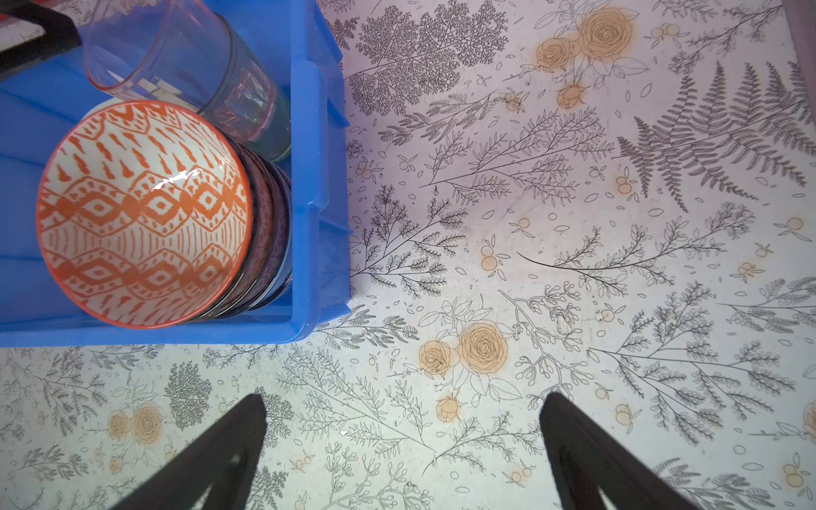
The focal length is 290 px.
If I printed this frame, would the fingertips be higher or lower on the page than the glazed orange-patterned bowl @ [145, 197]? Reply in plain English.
In the frame, the fingertips appear lower than the glazed orange-patterned bowl @ [145, 197].

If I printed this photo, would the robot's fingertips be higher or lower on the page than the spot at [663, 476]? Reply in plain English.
In the photo, the robot's fingertips appear higher than the spot at [663, 476].

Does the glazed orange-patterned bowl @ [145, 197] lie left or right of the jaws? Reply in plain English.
The answer is left.

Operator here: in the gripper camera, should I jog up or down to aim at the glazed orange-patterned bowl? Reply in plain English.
I'd say up.

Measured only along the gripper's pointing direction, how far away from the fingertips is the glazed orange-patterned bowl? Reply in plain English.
Around 0.129 m forward.

